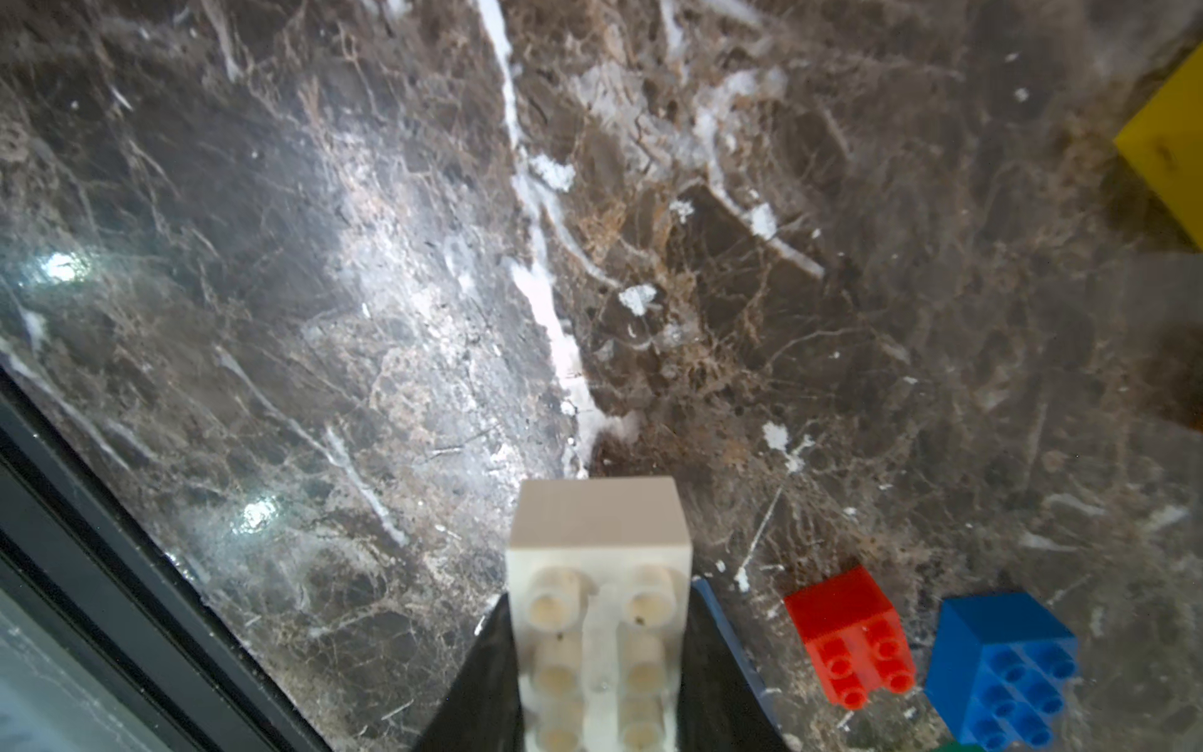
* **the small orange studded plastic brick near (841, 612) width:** 3.1 centimetres
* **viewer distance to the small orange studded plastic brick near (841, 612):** 14.7 centimetres
